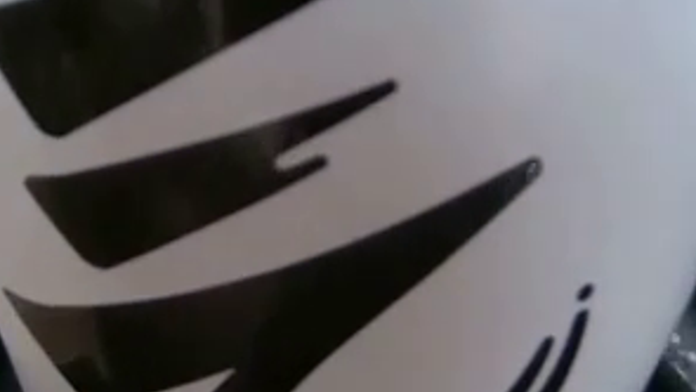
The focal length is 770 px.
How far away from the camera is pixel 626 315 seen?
0.216 ft

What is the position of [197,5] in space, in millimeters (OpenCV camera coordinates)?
(-10, -12, 49)

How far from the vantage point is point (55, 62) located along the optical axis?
0.168 ft

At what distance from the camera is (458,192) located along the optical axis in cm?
5.5

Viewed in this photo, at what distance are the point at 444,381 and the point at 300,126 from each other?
2.4 centimetres

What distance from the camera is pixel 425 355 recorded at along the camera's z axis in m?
0.06

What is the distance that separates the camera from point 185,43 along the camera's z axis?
50 mm

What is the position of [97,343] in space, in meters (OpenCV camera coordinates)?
(-0.020, 0.012, 0.060)

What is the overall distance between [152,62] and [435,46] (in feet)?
0.06

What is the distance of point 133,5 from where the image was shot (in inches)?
1.93

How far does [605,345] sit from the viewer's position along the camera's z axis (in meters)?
0.07

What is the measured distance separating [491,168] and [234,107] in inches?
0.70

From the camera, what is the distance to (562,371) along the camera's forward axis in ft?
0.22

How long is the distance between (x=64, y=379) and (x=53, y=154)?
22mm

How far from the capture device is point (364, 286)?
57 mm

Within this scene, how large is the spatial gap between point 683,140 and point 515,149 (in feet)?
0.04

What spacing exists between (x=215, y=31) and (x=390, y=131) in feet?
0.04

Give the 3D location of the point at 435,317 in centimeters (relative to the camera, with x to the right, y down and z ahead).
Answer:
(0.6, 0.9, 5.9)
